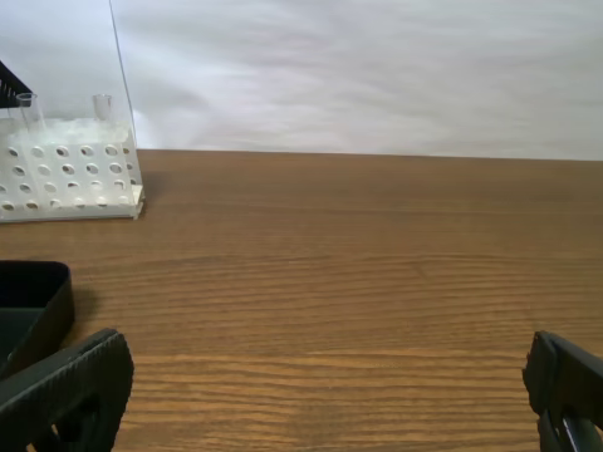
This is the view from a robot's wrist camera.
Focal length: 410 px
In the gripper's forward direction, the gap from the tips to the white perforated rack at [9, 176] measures 27.6 centimeters.
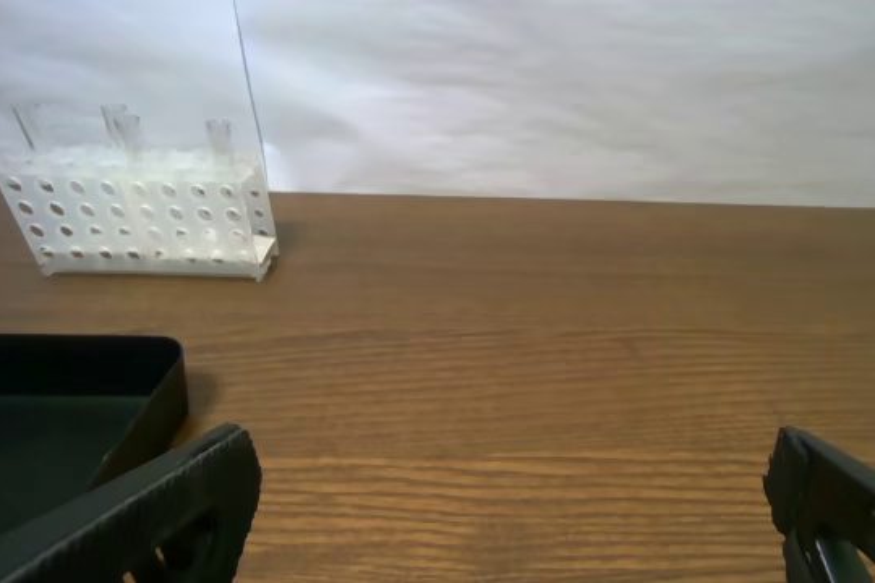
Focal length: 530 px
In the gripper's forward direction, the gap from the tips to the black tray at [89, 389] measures 15.2 centimeters.
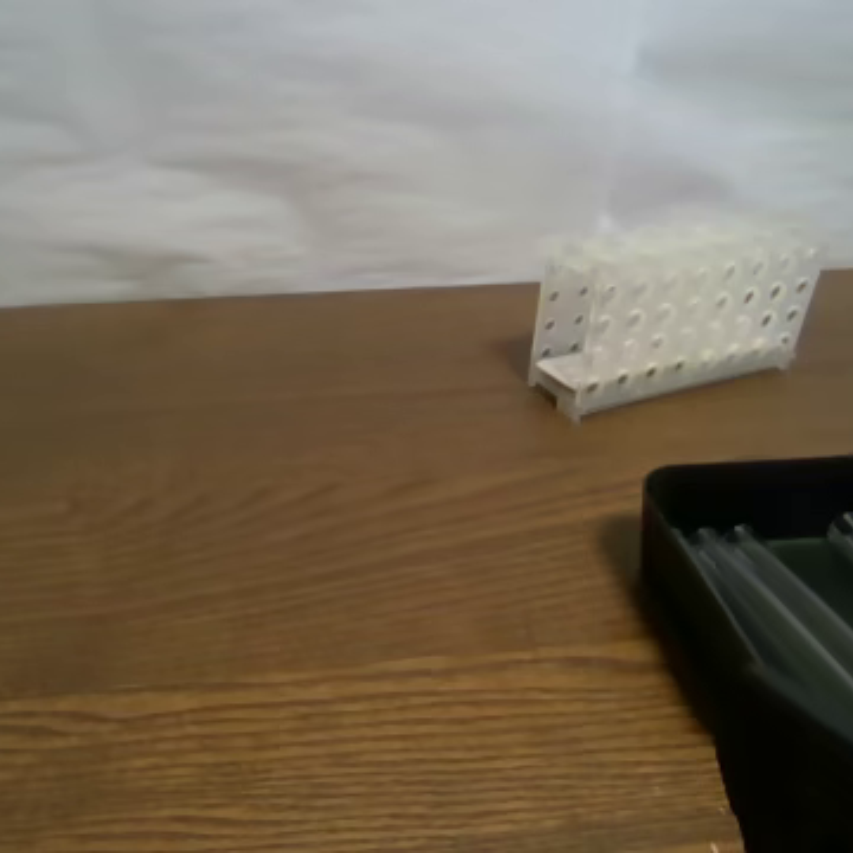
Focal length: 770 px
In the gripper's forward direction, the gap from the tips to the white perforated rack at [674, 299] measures 35.9 centimeters.
